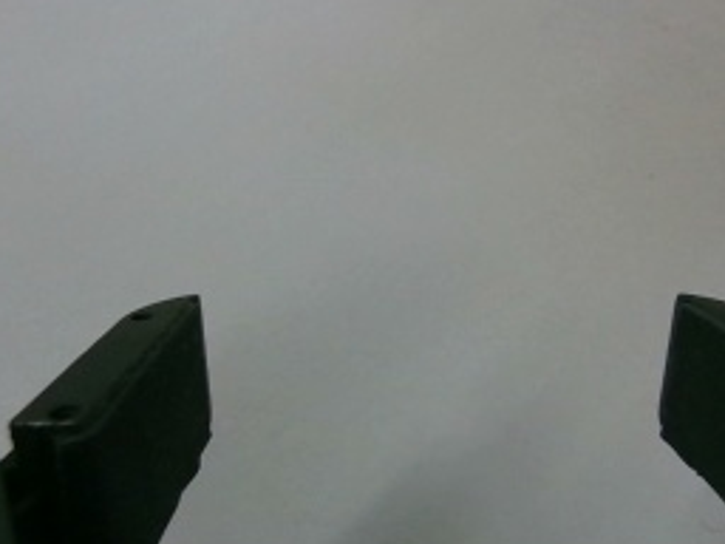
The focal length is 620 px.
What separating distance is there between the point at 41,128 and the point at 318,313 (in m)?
0.153

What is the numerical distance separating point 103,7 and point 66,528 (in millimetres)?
311

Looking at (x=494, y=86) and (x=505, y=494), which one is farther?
(x=494, y=86)

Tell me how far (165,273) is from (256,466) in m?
0.075

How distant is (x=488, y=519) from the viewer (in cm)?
14.2

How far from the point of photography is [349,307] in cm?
18.4

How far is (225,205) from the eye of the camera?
217mm

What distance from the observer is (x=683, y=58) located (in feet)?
0.807

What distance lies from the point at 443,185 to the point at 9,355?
0.146m

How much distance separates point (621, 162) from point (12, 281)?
0.684ft

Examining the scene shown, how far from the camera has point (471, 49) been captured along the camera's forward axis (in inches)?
10.37

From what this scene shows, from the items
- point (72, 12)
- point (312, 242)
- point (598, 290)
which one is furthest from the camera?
point (72, 12)

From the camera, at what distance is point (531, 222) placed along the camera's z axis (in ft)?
0.652

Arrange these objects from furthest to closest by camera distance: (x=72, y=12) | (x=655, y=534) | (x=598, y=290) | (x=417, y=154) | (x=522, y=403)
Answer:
(x=72, y=12)
(x=417, y=154)
(x=598, y=290)
(x=522, y=403)
(x=655, y=534)

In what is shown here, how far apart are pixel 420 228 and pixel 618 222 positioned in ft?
0.209

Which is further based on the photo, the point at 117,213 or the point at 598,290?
the point at 117,213

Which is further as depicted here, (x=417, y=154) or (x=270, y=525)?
(x=417, y=154)

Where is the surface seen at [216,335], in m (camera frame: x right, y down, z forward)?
(-0.043, 0.019, 0.183)

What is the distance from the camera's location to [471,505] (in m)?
0.145

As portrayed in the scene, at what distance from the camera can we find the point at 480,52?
261mm

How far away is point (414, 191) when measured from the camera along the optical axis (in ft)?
0.699

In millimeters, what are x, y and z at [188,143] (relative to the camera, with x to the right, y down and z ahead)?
(-67, -49, 240)

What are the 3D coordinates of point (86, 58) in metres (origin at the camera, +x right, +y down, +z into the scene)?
(-0.125, -0.097, 0.285)
